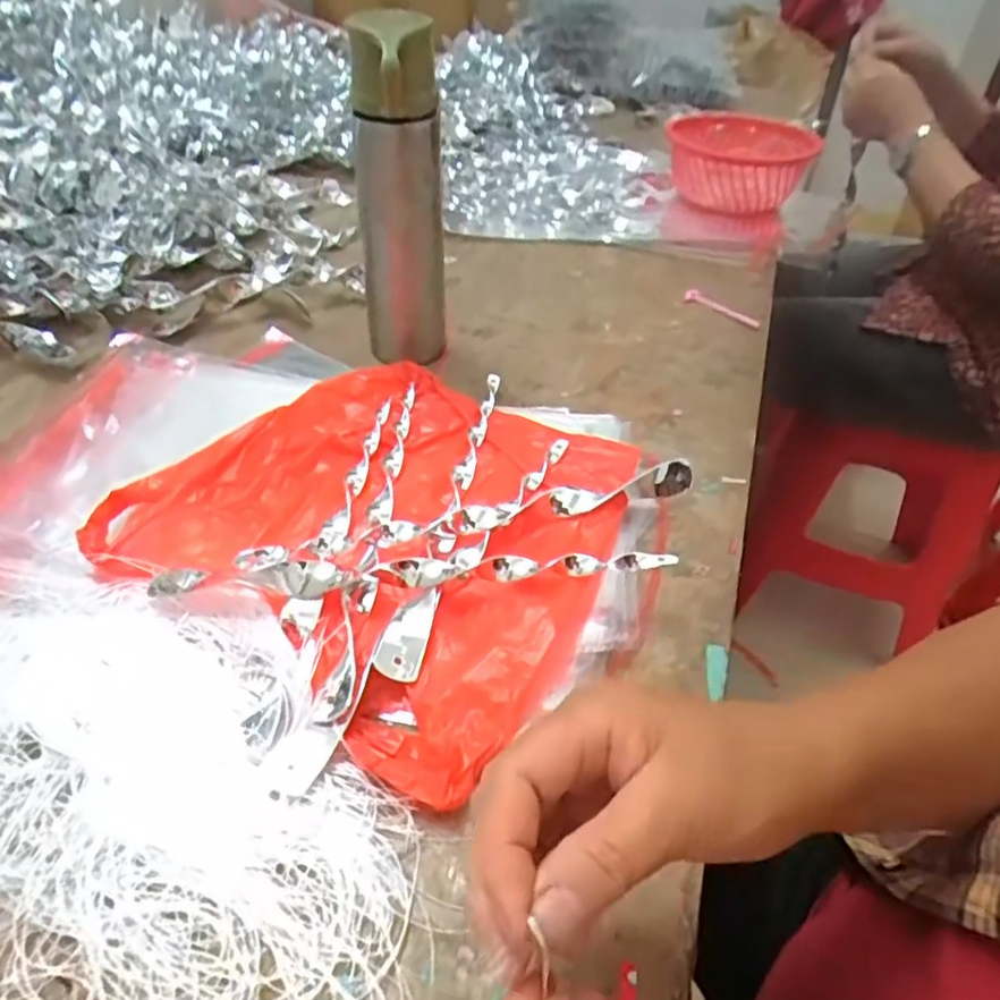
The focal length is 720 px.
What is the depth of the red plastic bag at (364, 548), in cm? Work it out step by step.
Endpoints: (100, 503), (478, 782)
True size ≈ 30.1 cm
Size in the image = √((478 − 100)² + (782 − 503)²) = 470 px
Distance = focal length × true size / size in the image = 720 × 30.1 / 470 = 46.1 cm
